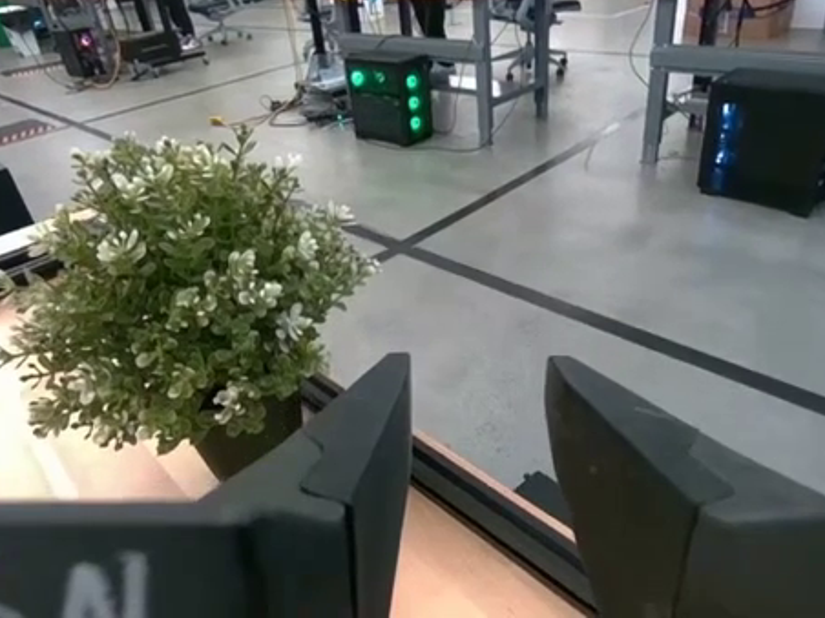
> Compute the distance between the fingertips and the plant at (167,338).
8 in
